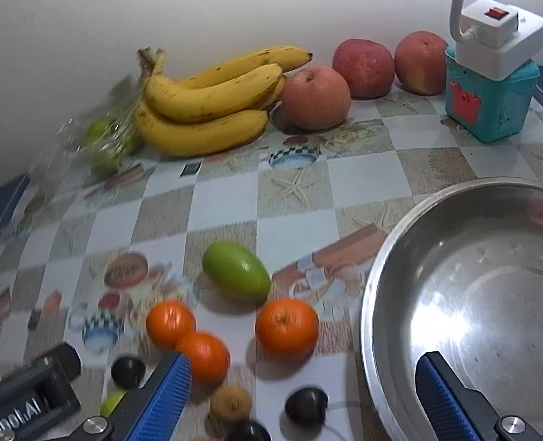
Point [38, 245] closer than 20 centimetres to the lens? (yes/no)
No
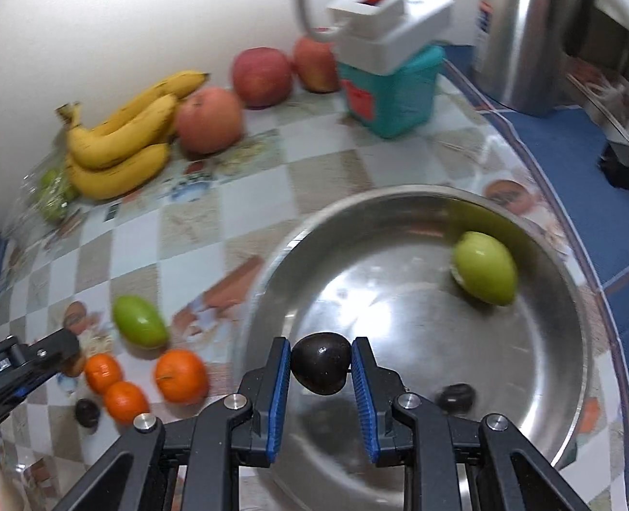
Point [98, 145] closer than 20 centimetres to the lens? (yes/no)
No
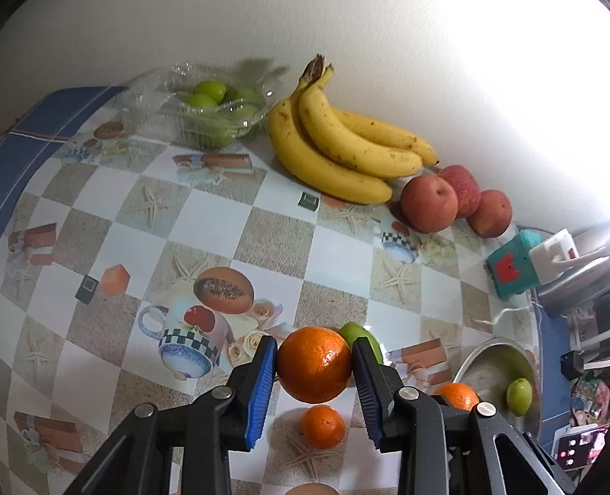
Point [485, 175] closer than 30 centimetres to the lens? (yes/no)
No
